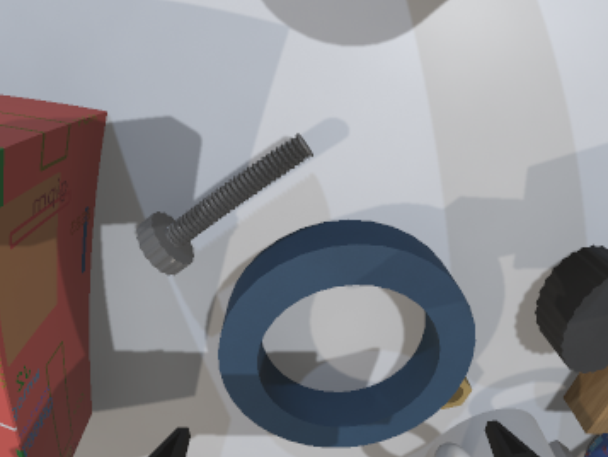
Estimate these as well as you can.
From the viewpoint of this photo, the bolt at (172,237) is 148 mm away.
Checking the spot at pixel (600,445) against the spot at pixel (309,133), the one with less depth is the spot at pixel (309,133).
For the spot at pixel (521,403) versus the cap at (593,307), the deeper object is the spot at pixel (521,403).
